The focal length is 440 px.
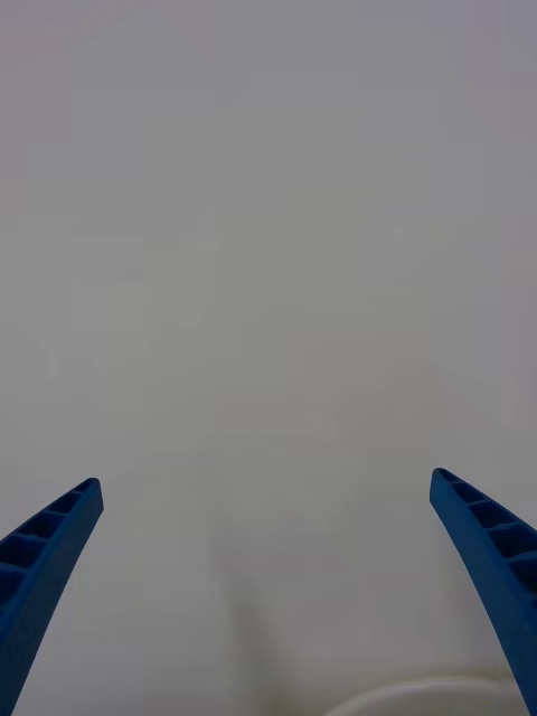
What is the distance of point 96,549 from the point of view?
234mm

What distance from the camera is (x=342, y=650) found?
0.697 feet

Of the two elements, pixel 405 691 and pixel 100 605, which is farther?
pixel 100 605

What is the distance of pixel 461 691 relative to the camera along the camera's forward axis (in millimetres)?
201

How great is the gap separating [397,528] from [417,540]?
0.036 feet

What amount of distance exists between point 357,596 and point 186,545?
8.9 cm

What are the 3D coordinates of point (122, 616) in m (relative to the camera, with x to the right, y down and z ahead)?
(-0.076, 0.137, 0.230)

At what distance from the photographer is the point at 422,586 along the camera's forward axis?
0.209 metres

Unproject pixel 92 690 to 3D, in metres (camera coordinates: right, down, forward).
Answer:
(-0.097, 0.184, 0.240)

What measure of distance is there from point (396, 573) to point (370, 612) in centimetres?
2.3

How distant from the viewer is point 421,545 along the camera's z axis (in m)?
0.209

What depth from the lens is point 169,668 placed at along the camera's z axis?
22.8cm

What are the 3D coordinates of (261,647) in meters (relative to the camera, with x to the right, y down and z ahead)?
(-0.003, 0.145, 0.218)

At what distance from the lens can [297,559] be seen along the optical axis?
0.711 ft

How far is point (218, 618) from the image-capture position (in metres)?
0.222

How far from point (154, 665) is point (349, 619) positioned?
10.6 cm

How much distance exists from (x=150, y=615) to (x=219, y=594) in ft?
0.131

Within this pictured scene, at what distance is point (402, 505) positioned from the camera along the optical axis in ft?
0.688

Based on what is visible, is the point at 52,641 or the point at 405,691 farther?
the point at 52,641

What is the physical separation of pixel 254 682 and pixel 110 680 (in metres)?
0.081
